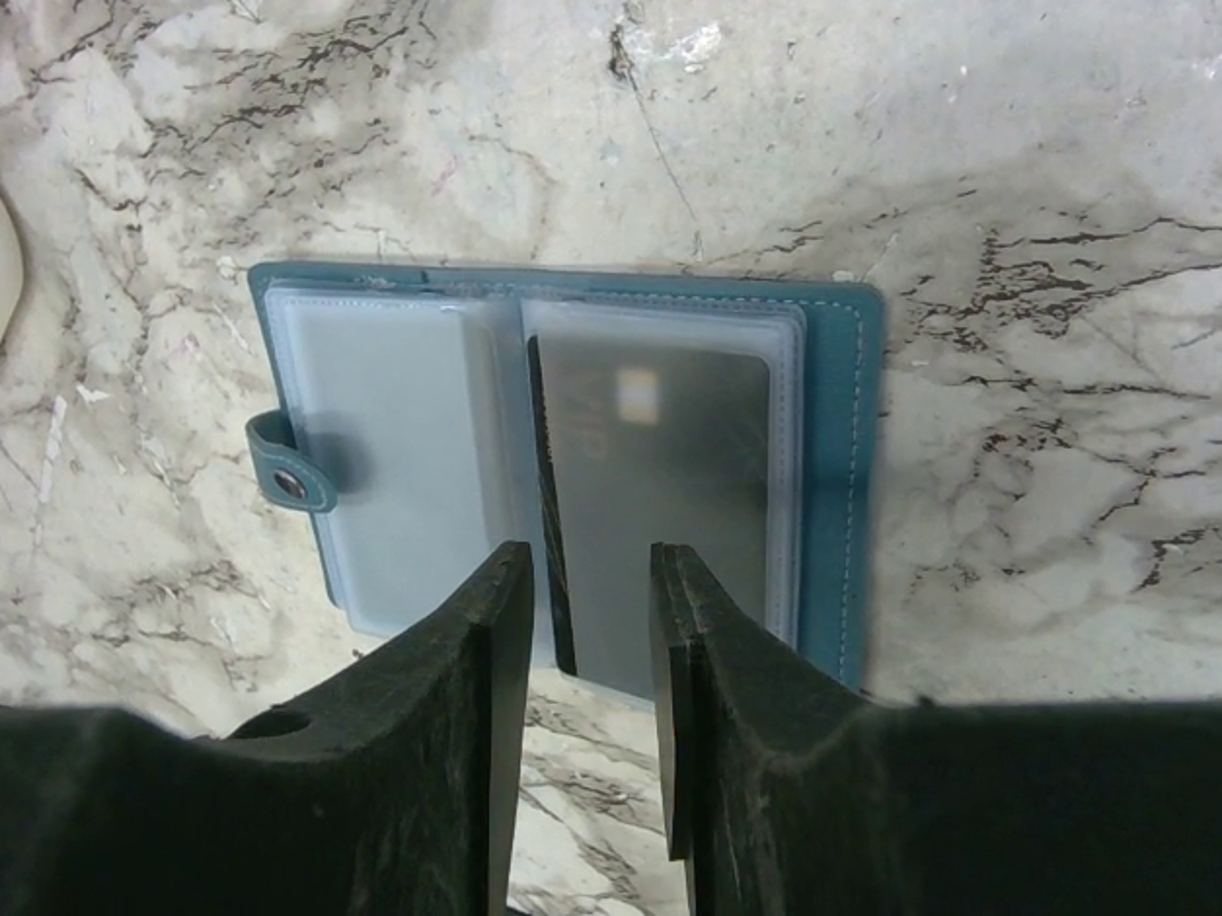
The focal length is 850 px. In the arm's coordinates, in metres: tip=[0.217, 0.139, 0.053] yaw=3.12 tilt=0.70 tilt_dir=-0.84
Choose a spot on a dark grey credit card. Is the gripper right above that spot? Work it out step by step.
Dark grey credit card: at (651, 410)
Going straight down, the gripper lands at: (670, 494)
Error right in the image ≈ -0.004 m
Error up in the image ≈ 0.017 m
Image right, in the arm's axes = (cos(yaw), sin(yaw)) = (cos(3.12), sin(3.12)) = (-1.000, 0.022)
Image up, in the arm's axes = (-sin(yaw), cos(yaw)) = (-0.022, -1.000)
Move = error right × image right + error up × image up = -0.004 × (-1.000, 0.022) + 0.017 × (-0.022, -1.000) = (0.004, -0.017) m
New position = tip + move = (0.217, 0.139) + (0.004, -0.017) = (0.221, 0.122) m
Length of the move = √(0.004² + (-0.017)²) = 0.017 m
Lined up (within 0.02 m)? 0.017 < 0.02, so yes
